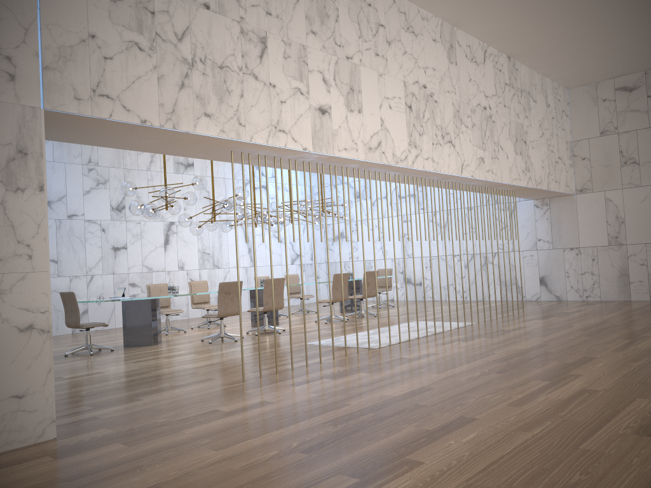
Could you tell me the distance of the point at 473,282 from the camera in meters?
15.0

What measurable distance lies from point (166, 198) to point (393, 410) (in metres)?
6.33

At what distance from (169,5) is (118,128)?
4.14 feet

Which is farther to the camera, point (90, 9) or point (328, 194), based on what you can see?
point (328, 194)

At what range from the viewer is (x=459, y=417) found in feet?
13.7

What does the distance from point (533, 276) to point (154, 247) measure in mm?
9378

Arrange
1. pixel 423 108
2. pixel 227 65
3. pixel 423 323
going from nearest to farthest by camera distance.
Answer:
pixel 227 65
pixel 423 108
pixel 423 323

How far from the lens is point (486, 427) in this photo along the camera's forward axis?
388cm

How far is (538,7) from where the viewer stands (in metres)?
8.78

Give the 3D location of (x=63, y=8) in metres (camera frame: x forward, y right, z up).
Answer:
(4.48, -2.08, 1.87)

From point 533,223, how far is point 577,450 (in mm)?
11334

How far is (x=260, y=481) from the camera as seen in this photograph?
10.2ft

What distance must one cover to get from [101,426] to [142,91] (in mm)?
2833

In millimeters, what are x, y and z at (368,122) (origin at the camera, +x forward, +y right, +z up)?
(7385, 562, 1586)

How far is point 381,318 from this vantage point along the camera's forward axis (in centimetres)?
1187

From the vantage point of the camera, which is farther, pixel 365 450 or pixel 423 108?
pixel 423 108

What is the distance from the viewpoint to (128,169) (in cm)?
1352

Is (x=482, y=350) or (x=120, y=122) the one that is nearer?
(x=120, y=122)

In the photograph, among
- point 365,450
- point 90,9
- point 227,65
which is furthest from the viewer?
point 227,65

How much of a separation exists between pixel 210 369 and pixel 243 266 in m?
9.23

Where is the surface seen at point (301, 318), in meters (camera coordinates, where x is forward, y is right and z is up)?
(12.77, -0.55, -1.69)

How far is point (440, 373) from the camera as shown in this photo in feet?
18.9

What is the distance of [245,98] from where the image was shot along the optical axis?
584 cm
